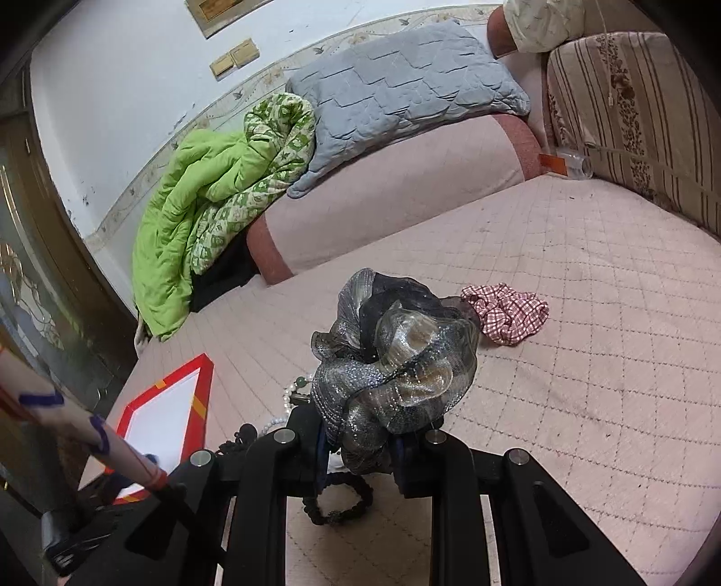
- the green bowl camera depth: no green bowl visible
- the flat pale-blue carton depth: no flat pale-blue carton in this image
- more distant of the spot at pixel (168, 325) / the spot at pixel (184, 413): the spot at pixel (168, 325)
- the checked red scrunchie at (507, 313) → the spot at pixel (253, 387) length: 13.0 in
